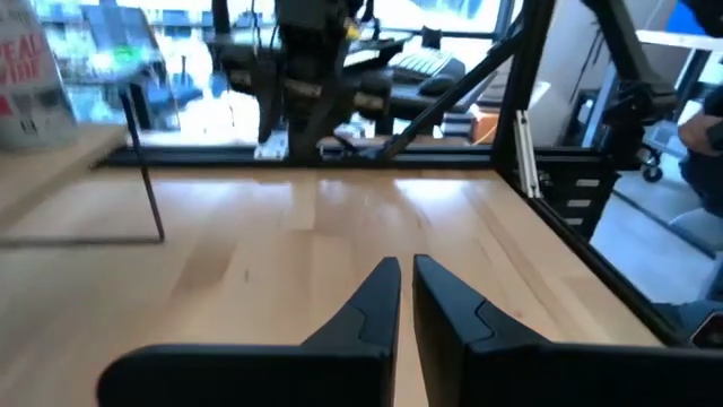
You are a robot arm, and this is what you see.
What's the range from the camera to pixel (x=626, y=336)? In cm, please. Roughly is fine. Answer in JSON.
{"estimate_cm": 35}
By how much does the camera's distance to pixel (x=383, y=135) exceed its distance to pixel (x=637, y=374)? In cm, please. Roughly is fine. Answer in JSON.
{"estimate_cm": 75}
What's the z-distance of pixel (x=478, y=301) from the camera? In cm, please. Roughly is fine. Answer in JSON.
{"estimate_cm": 7}
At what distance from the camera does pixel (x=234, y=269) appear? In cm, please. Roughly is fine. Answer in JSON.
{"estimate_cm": 40}
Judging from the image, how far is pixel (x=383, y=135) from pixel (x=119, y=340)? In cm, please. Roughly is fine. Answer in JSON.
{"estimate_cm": 60}
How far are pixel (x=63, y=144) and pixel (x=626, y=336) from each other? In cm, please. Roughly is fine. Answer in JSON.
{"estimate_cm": 53}
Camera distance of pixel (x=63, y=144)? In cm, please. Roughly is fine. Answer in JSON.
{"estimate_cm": 30}
